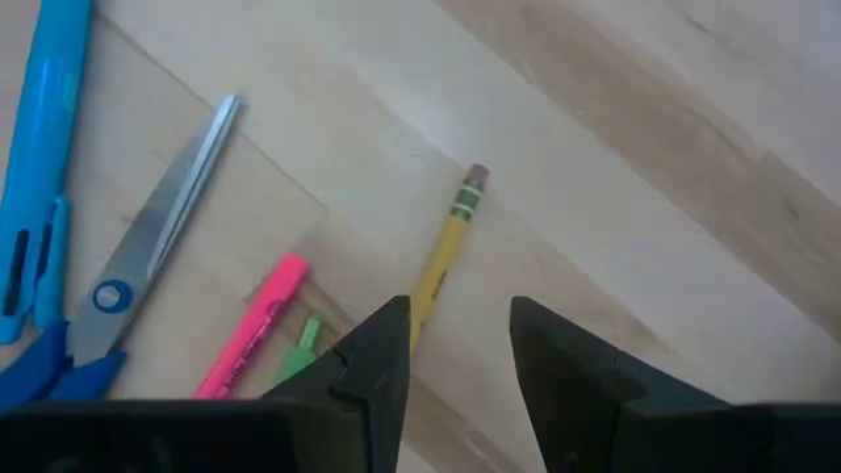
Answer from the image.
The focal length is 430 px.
**is the pink highlighter left of the jaws
Reply YES or NO.**
YES

**From the wrist camera's point of view, how high or low is the yellow pencil relative to the gripper's aim?**
15 millimetres up

**Tell me how far into the scene the pink highlighter sits, measured from the camera.**
about 144 millimetres

**Tell me the along-axis distance from the gripper's tips to the yellow pencil.**
about 55 millimetres

